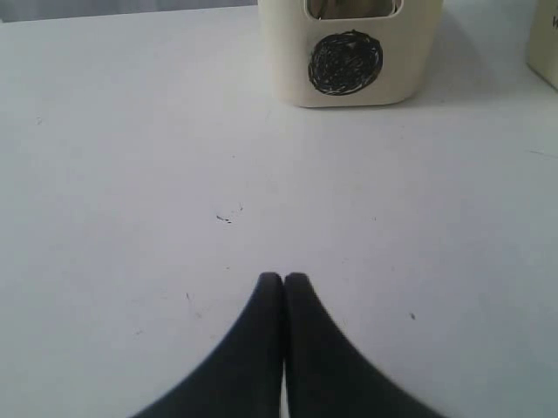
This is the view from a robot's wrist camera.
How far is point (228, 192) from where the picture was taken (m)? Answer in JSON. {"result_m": 0.325}
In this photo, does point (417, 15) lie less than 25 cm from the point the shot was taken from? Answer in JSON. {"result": false}
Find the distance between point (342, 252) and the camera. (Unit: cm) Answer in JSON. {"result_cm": 27.5}
